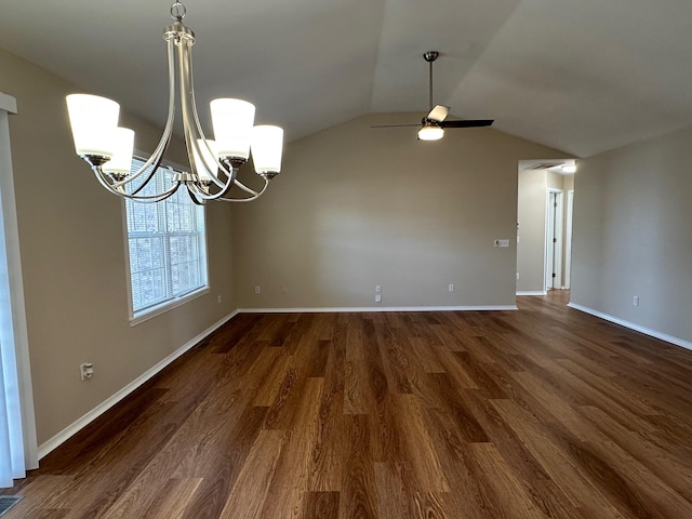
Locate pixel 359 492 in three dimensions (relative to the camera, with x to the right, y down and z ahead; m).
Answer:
(0.07, 1.22, 1.81)

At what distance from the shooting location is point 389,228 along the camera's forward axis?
18.8 feet

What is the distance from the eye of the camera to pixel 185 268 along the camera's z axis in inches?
164

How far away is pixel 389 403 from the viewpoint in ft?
8.91

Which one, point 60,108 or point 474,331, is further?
point 474,331

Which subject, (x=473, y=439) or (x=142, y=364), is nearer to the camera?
(x=473, y=439)

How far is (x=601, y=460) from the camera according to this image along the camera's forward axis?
2.05 m

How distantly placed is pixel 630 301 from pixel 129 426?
231 inches

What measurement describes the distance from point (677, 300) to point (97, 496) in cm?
562

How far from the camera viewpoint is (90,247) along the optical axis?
2564 millimetres

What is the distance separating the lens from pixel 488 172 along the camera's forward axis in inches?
222

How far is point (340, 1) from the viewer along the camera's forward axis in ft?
8.45

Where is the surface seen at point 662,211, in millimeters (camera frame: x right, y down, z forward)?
(3811, -580, 4168)

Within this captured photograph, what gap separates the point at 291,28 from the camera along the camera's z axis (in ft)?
8.73

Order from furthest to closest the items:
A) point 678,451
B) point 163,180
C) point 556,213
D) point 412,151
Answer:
1. point 556,213
2. point 412,151
3. point 163,180
4. point 678,451

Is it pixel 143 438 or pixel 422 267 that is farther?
pixel 422 267

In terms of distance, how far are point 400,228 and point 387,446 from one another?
3.97m

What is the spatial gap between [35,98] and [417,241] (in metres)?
4.81

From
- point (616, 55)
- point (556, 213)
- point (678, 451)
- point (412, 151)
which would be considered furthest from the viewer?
point (556, 213)

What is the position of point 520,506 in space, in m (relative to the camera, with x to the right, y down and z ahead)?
(0.86, 1.22, 1.71)

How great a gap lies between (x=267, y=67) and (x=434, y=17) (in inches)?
60.6

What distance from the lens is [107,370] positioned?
8.95 feet

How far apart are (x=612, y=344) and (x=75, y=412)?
527 centimetres
